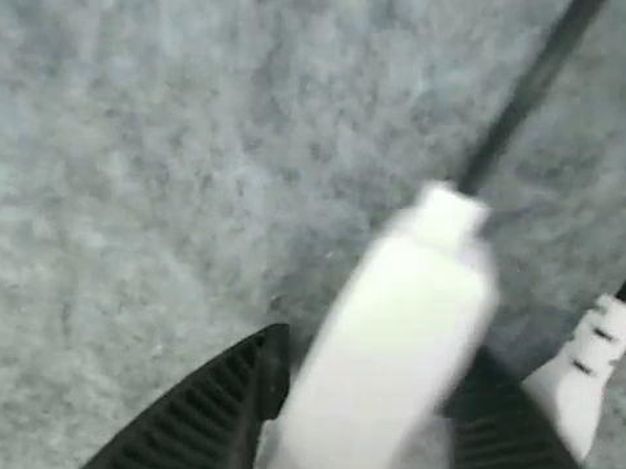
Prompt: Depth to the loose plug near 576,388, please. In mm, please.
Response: 105

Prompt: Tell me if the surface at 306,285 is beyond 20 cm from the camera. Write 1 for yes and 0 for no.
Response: 0

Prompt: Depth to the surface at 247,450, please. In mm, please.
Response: 102

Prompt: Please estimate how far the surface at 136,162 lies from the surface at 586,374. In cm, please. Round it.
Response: 9

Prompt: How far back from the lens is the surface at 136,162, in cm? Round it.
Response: 11

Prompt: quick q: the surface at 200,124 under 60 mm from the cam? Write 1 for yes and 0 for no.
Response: 0

